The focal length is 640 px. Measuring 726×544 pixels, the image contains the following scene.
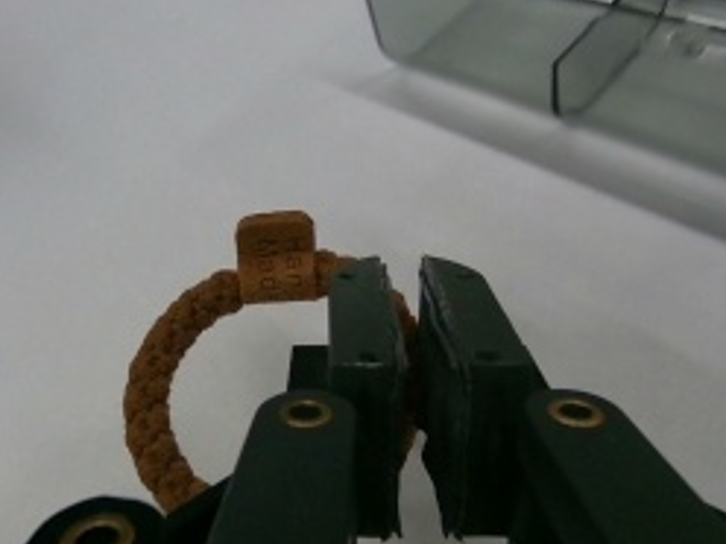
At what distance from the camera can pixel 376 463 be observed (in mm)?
74

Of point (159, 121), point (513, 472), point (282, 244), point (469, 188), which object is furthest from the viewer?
point (159, 121)

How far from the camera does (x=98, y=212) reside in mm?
198

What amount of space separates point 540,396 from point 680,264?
9.1 centimetres

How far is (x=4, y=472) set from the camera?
0.149 metres

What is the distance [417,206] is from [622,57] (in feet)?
0.238

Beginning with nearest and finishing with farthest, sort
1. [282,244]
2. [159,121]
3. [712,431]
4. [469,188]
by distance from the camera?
[282,244] < [712,431] < [469,188] < [159,121]

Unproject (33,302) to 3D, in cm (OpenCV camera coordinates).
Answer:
(-9.5, 0.9, 18.1)

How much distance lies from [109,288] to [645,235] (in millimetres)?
140

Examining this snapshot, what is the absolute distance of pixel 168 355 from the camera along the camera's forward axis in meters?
0.095

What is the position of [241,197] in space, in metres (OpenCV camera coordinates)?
(-0.036, -0.022, 0.187)

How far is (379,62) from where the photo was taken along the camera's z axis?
8.33 inches

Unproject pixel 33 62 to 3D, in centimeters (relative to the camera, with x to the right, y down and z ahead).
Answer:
(-14.2, -9.0, 26.8)

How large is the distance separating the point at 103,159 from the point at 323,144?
3.14 inches

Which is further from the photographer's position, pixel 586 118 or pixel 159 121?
pixel 159 121

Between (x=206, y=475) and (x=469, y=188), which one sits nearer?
(x=206, y=475)

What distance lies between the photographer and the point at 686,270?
14.1 centimetres

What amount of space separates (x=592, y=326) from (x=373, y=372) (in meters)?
0.081

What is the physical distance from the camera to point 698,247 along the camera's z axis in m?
0.144

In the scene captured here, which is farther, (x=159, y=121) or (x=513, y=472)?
(x=159, y=121)

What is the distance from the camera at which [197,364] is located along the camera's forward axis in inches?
6.09

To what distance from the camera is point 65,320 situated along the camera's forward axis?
174 millimetres

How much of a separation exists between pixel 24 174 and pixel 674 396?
212 mm
